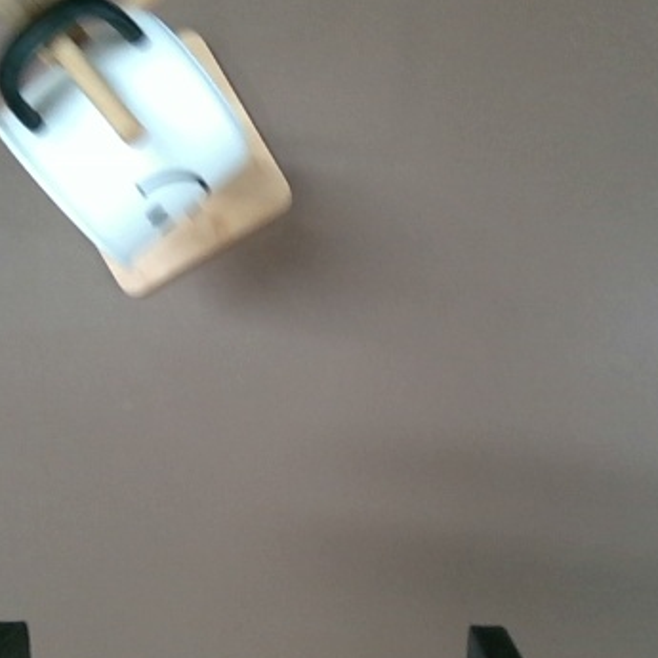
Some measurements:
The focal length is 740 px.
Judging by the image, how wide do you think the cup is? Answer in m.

About 0.105 m.

